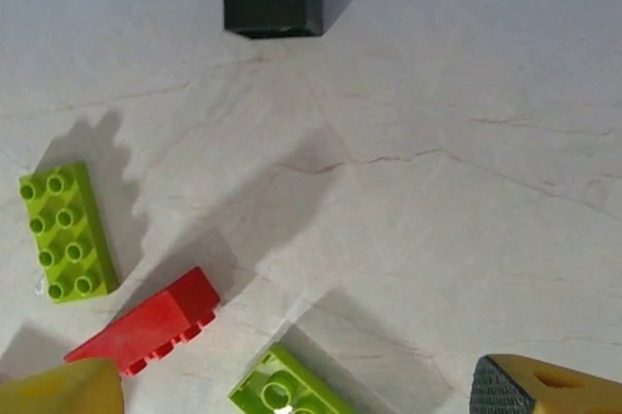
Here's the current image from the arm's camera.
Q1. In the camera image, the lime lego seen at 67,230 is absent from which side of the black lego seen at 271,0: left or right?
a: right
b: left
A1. a

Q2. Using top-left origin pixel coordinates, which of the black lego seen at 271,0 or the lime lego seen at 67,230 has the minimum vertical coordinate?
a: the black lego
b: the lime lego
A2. a

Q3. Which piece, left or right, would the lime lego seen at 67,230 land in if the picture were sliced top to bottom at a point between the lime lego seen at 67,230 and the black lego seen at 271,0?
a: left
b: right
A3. a

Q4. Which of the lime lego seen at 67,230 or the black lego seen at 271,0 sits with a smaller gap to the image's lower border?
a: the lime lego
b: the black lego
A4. a

